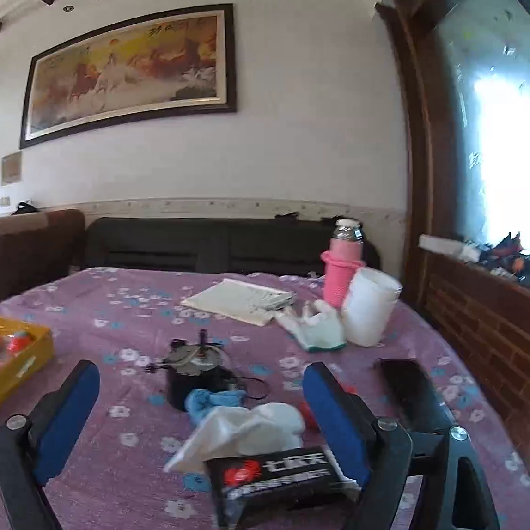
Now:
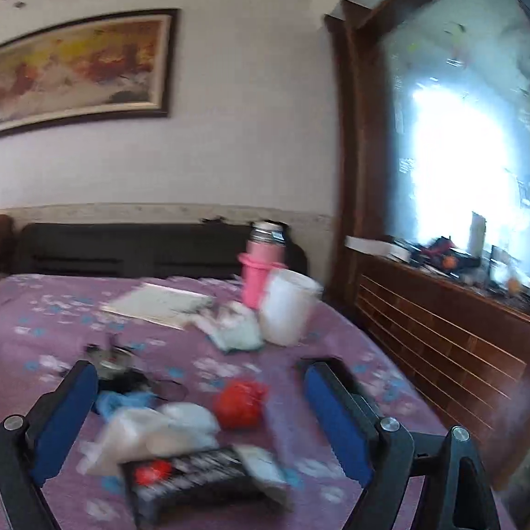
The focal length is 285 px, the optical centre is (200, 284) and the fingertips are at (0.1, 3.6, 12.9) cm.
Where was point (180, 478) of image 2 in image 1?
[268, 478]
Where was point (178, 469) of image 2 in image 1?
[266, 469]
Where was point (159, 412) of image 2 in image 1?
[250, 411]
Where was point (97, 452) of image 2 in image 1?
[184, 450]
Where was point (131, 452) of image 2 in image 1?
[221, 451]
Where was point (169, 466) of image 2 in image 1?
[259, 466]
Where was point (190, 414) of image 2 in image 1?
[280, 413]
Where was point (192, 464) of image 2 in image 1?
[281, 464]
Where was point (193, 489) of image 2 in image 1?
[282, 489]
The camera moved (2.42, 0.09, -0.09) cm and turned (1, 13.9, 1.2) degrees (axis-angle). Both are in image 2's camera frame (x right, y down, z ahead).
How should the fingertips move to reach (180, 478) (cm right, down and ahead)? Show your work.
In image 1: (268, 478)
Lens distortion: too large to triangulate
Estimated depth ≈ 15.7 cm
Right of the camera ≈ -1.4 cm
Down from the camera ≈ 12.9 cm
Offset = (right, down, depth) − fingertips = (-1.4, 12.9, 15.7) − (0.1, 3.6, 12.9) = (-1.5, 9.3, 2.8) cm
Would the fingertips close on that exact spot? no
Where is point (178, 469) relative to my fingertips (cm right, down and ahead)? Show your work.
In image 1: (266, 469)
Lens distortion: too large to triangulate
Estimated depth ≈ 16.6 cm
Right of the camera ≈ -1.6 cm
Down from the camera ≈ 12.8 cm
Offset = (right, down, depth) − fingertips = (-1.6, 12.8, 16.6) − (0.1, 3.6, 12.9) = (-1.7, 9.2, 3.7) cm
Would the fingertips close on that exact spot? no
